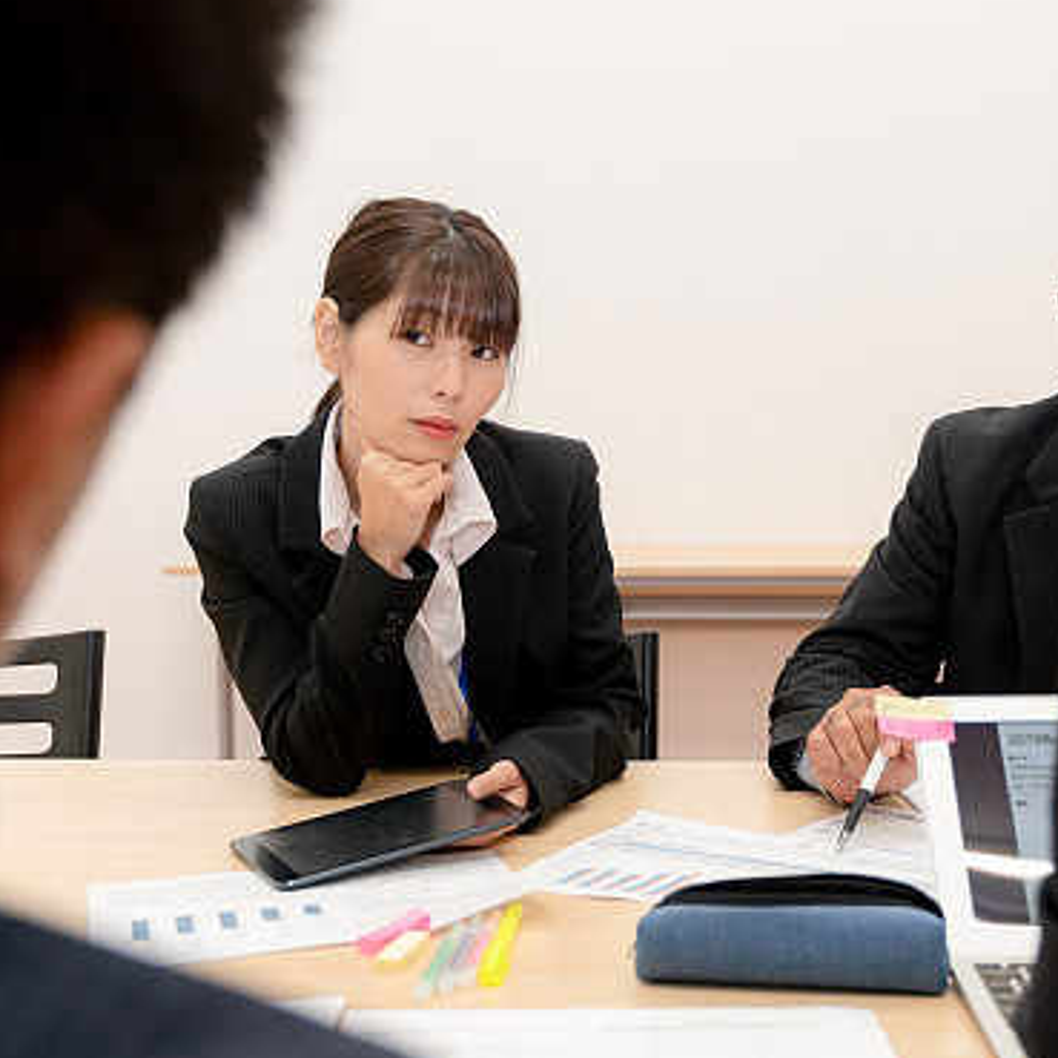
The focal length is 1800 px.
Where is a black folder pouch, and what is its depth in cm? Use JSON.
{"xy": [798, 936], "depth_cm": 94.5}
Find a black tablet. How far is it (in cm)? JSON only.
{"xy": [371, 835], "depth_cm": 116.9}
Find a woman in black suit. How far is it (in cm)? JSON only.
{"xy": [420, 546], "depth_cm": 148.4}
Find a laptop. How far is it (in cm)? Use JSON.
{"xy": [993, 852], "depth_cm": 106.9}
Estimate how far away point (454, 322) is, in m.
1.456
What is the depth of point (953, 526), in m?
1.577
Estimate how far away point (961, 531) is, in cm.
155.4
